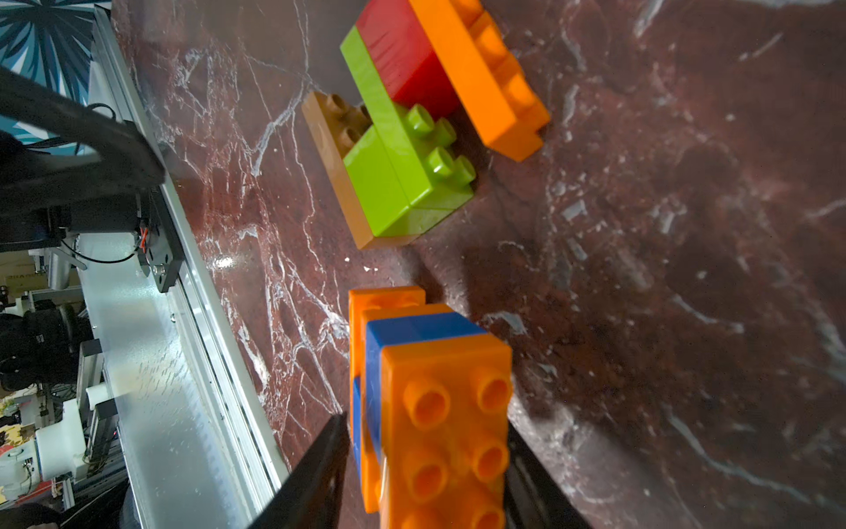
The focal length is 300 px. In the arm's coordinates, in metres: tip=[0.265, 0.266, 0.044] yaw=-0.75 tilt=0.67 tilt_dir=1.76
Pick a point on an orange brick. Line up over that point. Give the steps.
Orange brick: at (506, 111)
Going straight down, the gripper lands at: (465, 380)
Error right in the image ≈ 0.025 m
Error up in the image ≈ 0.088 m
Image right, in the arm's axes = (cos(yaw), sin(yaw)) = (cos(-0.75), sin(-0.75)) = (0.732, -0.682)
Image up, in the arm's axes = (-sin(yaw), cos(yaw)) = (0.682, 0.732)
Move = error right × image right + error up × image up = 0.025 × (0.732, -0.682) + 0.088 × (0.682, 0.732) = (0.078, 0.047) m
Goal = tip + move = (0.265, 0.266) + (0.078, 0.047) = (0.343, 0.313) m
Length of the move = √(0.078² + 0.047²) = 0.091 m
Lined up before the move (within 0.02 m)? 0.091 ≥ 0.02, so no
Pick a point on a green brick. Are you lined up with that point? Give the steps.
Green brick: at (436, 177)
Going straight down, the gripper lands at: (465, 380)
Error right in the image ≈ 0.001 m
Error up in the image ≈ 0.075 m
Image right, in the arm's axes = (cos(yaw), sin(yaw)) = (cos(-0.75), sin(-0.75)) = (0.732, -0.682)
Image up, in the arm's axes = (-sin(yaw), cos(yaw)) = (0.682, 0.732)
Move = error right × image right + error up × image up = 0.001 × (0.732, -0.682) + 0.075 × (0.682, 0.732) = (0.052, 0.054) m
Goal = tip + move = (0.265, 0.266) + (0.052, 0.054) = (0.317, 0.320) m
Length of the move = √(0.052² + 0.054²) = 0.075 m
Lined up (within 0.02 m)? 0.075 ≥ 0.02, so no
